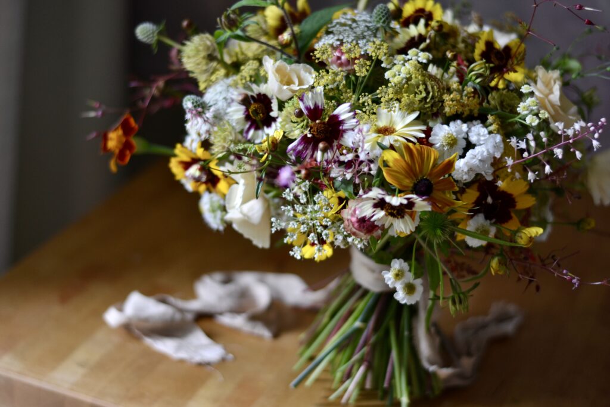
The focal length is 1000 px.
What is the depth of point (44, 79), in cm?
114.8
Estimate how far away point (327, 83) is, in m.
0.661
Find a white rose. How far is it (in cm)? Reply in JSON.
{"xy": [249, 210], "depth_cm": 70.8}
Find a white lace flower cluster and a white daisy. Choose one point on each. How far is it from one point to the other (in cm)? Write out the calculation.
White lace flower cluster: pixel (311, 222), depth ≈ 65.3 cm
White daisy: pixel (392, 210), depth ≈ 61.9 cm
Difference in the image plane ≈ 5.1 cm
Depth difference = 65.3 - 61.9 = 3.4 cm
Straight-line distance = √(difference in the image plane² + depth difference²) = √(5.1² + 3.4²) = 6.1 cm
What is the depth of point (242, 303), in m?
0.925
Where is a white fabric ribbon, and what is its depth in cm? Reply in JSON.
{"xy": [219, 303], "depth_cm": 92.1}
